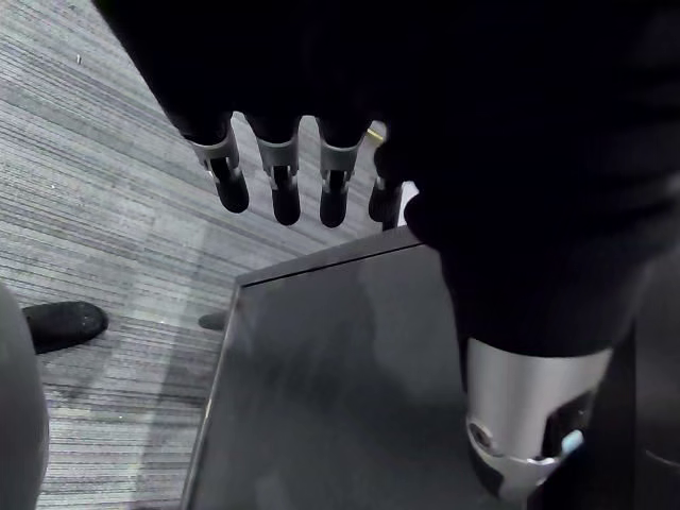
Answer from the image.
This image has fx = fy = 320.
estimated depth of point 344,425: 18.8 centimeters
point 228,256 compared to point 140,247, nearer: point 140,247
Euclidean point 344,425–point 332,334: 5.8 centimeters
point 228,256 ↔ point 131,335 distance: 21.3 centimeters
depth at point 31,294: 46.7 centimeters
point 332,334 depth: 22.3 centimeters
